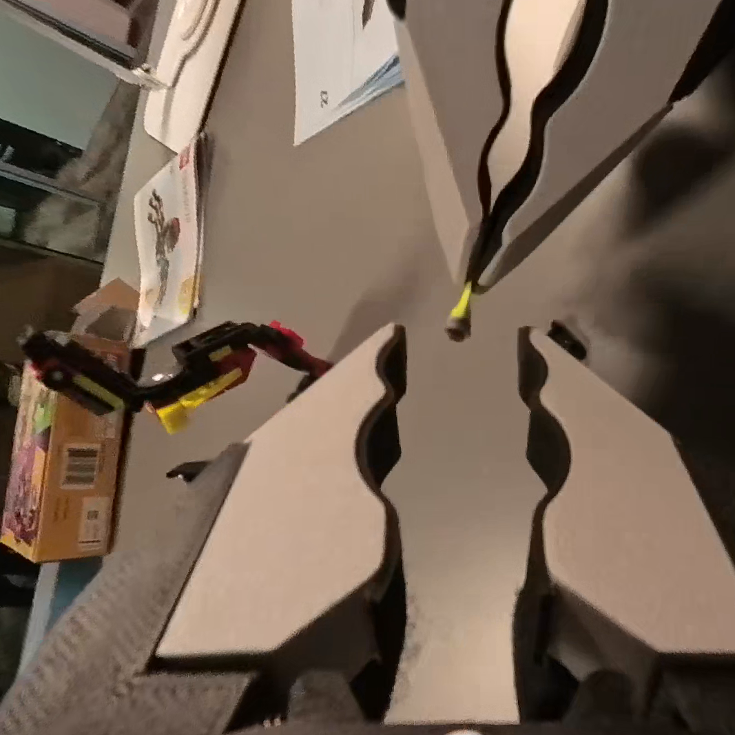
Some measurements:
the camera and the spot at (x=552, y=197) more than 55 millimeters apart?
yes
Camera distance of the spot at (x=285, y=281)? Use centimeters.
about 30.6 centimeters
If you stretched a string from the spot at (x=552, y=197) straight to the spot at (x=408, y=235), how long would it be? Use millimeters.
about 111 millimeters
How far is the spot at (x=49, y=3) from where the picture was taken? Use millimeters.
about 3699 millimeters
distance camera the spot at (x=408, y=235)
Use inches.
about 9.0 inches
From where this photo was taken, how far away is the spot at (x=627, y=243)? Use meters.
about 0.147 meters
